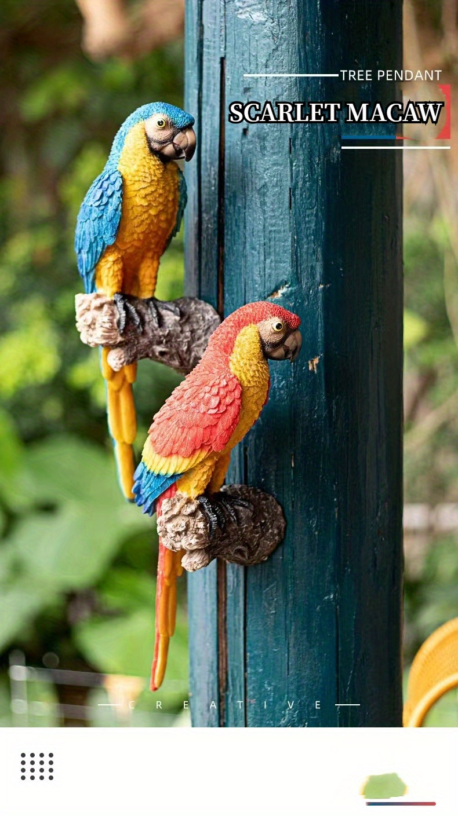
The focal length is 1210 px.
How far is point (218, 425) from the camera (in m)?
0.830
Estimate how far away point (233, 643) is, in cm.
94.6
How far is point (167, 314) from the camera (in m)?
0.933
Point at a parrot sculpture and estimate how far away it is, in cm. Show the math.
Position in the image: (134, 239)
Opposite edges: (124, 494), (153, 102)
Size in pixels = sqrt((153 - 124)^2 + (494 - 102)^2) = 393 px
Real size: about 29.5 cm
Distance from the camera = focal length * real size / size in pixels = 1210 * 29.5 / 393 = 90.8 cm
